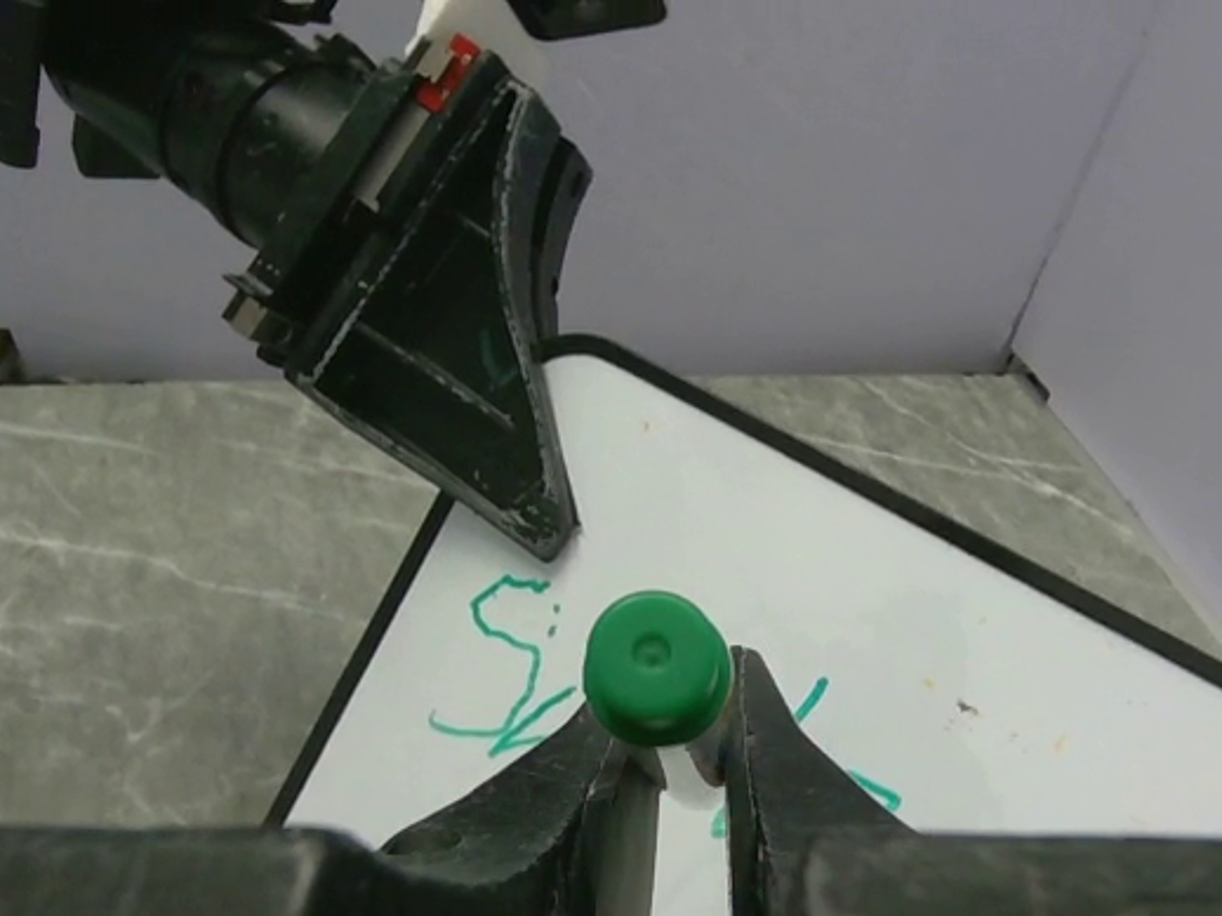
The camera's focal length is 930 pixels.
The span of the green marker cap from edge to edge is 15 mm.
